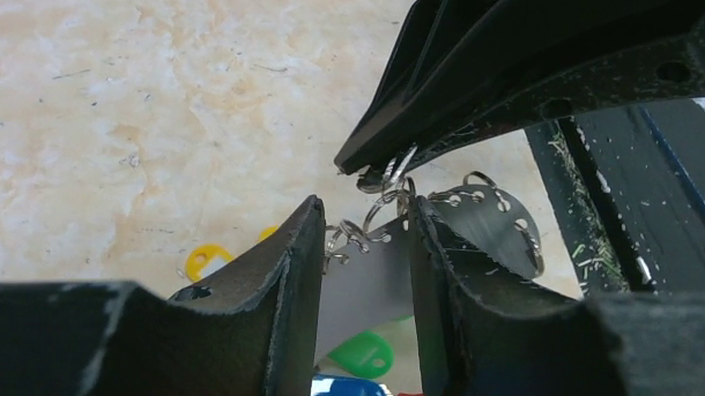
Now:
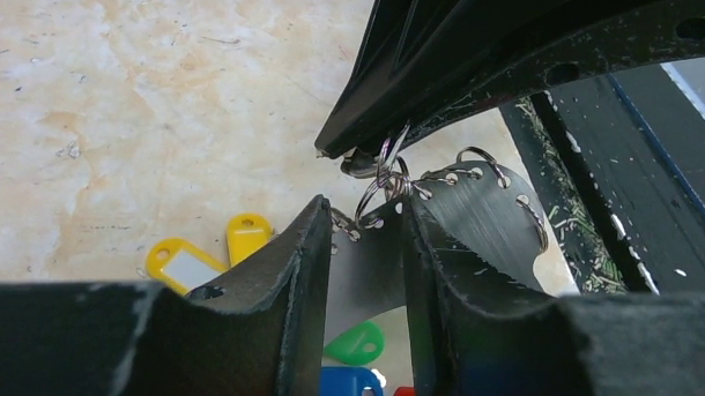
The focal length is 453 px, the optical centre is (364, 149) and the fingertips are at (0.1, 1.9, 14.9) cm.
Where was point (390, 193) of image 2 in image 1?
[400, 210]
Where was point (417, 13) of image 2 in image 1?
[432, 48]
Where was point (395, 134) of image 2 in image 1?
[402, 155]
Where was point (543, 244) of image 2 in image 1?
[539, 267]
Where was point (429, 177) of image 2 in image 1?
[435, 197]
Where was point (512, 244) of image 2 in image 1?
[510, 264]
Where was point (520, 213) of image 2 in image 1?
[518, 236]
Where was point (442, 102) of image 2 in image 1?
[446, 128]
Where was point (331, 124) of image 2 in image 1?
[350, 143]
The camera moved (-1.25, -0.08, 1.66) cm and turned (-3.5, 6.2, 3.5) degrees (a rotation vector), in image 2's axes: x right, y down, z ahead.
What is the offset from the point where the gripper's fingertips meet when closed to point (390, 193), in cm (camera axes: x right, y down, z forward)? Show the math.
In image 1: (400, 210)
Lens distortion: small
Without the rotation = (400, 210) rotated by (3.5, -6.2, -3.5) degrees = (354, 181)
Disparity in x = 354 - 390 = -36 px
Pixels from centre = 354 - 364 = -10 px
Depth = (focal length * move right - pixels from centre * move ahead) / disparity = (453 * (-1.25) - (-10) * 1.66) / (-36) = (-566.25 - (-16.6)) / (-36) = -549.65 / (-36) = 15.3 cm
Right of the camera = (x - centre x) * depth / focal length = (390 - 364) * 15.3 / 453 = 0.9 cm
Down from the camera = (y - centre y) * depth / focal length = (193 - 149) * 15.3 / 453 = 1.5 cm
From the fingertips = (right, down, depth) - fingertips = (0.9, 1.5, 15.3) - (0.1, 1.9, 14.9) = (0.8, -0.4, 0.4) cm
Between the fingers? maybe
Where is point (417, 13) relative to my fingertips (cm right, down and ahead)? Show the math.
In image 1: (432, 48)
Lens distortion: small
Without the rotation = (432, 48) rotated by (3.5, -6.2, -3.5) degrees = (376, 17)
Disparity in x = 376 - 417 = -41 px
Pixels from centre = 376 - 364 = 12 px
Depth = (focal length * move right - pixels from centre * move ahead) / disparity = (453 * (-1.25) - 12 * 1.66) / (-41) = (-566.25 - 19.92) / (-41) = -586.17 / (-41) = 14.3 cm
Right of the camera = (x - centre x) * depth / focal length = (417 - 364) * 14.3 / 453 = 1.7 cm
Down from the camera = (y - centre y) * depth / focal length = (13 - 149) * 14.3 / 453 = -4.3 cm
From the fingertips = (right, down, depth) - fingertips = (1.7, -4.3, 14.3) - (0.1, 1.9, 14.9) = (1.6, -6.2, -0.6) cm
Between the fingers? no
